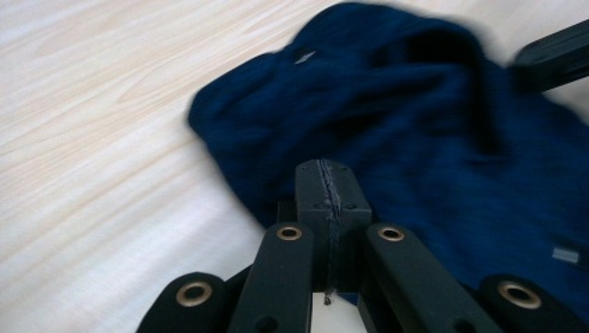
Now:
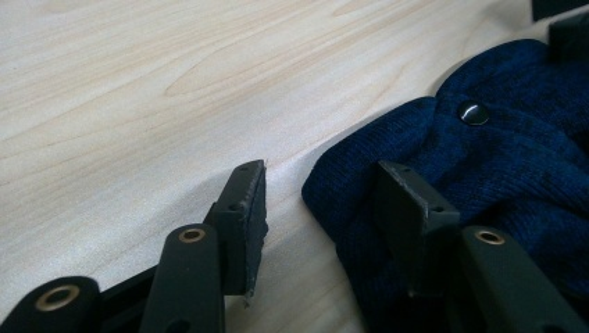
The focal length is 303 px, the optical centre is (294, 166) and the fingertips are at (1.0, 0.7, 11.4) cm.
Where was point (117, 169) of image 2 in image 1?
[85, 152]
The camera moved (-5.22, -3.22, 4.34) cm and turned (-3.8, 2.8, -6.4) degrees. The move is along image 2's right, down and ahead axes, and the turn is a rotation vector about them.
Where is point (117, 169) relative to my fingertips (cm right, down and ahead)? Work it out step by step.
Same point in image 1: (85, 152)
Lens distortion: small
Without the rotation = (85, 152) rotated by (3.8, -2.8, 6.4) degrees = (65, 106)
Disparity in y = 106 - 169 = -63 px
Pixels from centre = 106 - 166 = -60 px
Depth = (focal length * move down - pixels from centre * move ahead) / disparity = (303 * (-3.22) - (-60) * 4.34) / (-63) = (-975.66 - (-260.4)) / (-63) = -715.26 / (-63) = 11.4 cm
Right of the camera = (x - centre x) * depth / focal length = (117 - 294) * 11.4 / 303 = -6.7 cm
Down from the camera = (y - centre y) * depth / focal length = (169 - 166) * 11.4 / 303 = 0.1 cm
From the fingertips = (right, down, depth) - fingertips = (-6.7, 0.1, 11.4) - (1.0, 0.7, 11.4) = (-7.7, -0.6, 0.0) cm
Between the fingers? no
